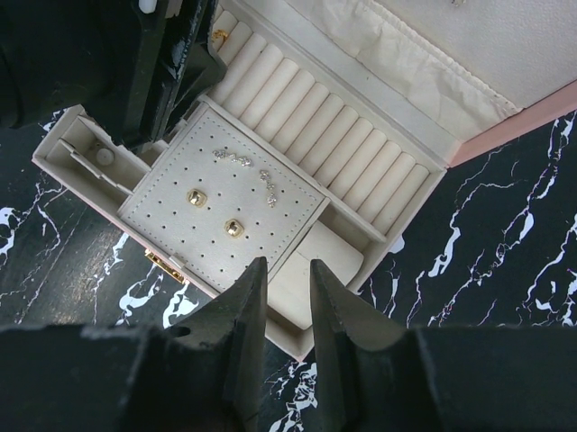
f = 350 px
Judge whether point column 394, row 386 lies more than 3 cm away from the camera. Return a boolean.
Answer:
true
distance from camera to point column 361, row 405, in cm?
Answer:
6.2 cm, roughly.
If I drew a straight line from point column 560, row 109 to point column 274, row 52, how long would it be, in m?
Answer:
About 0.178 m, straight-line.
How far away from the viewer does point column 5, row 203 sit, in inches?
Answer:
Estimated at 12.1 in.
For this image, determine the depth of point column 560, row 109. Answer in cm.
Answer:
16.4 cm or so.
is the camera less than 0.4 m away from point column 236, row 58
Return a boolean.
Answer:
true
